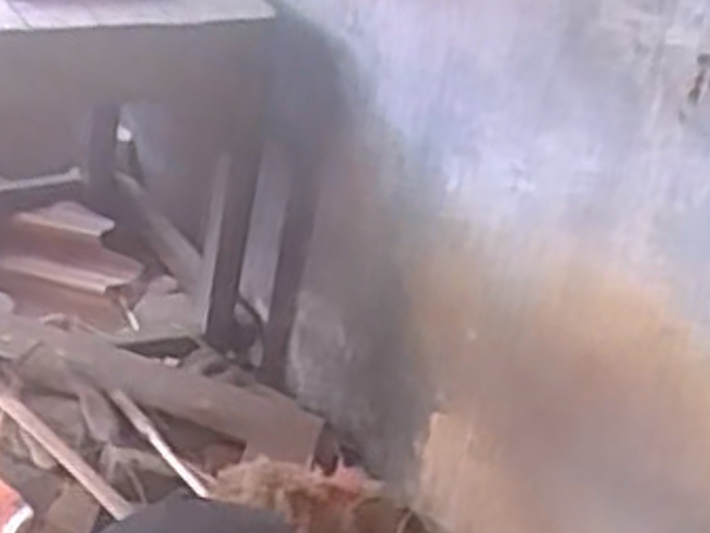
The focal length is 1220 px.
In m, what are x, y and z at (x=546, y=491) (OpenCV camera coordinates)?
(0.159, 0.191, 1.059)

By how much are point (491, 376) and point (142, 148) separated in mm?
756

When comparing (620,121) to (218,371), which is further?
(218,371)

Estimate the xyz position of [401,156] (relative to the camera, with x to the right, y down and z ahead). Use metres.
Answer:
(0.042, -0.103, 1.183)

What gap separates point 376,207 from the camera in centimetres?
123.4

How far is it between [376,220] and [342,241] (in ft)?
0.235

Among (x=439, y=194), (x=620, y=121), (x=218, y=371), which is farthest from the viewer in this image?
(x=218, y=371)

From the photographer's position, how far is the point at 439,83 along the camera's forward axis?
1111 mm

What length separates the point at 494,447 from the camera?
1.114 m

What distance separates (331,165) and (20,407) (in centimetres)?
41.6

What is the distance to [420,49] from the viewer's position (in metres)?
1.131

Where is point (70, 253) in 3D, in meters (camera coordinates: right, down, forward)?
(-0.385, -0.018, 1.634)

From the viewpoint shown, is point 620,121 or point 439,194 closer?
point 620,121

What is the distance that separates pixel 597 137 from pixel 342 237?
41.7 centimetres

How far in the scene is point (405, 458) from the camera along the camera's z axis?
123.6 cm

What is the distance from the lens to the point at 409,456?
1227 millimetres

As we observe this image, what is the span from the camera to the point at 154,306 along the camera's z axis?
5.035ft

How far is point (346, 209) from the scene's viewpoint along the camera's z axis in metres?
1.290

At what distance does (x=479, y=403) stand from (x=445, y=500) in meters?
0.108

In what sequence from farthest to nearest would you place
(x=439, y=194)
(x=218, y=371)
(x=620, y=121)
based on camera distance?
(x=218, y=371) > (x=439, y=194) > (x=620, y=121)

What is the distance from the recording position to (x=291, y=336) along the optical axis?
4.598ft

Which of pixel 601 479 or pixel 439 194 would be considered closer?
pixel 601 479

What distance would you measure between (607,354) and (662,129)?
0.592ft
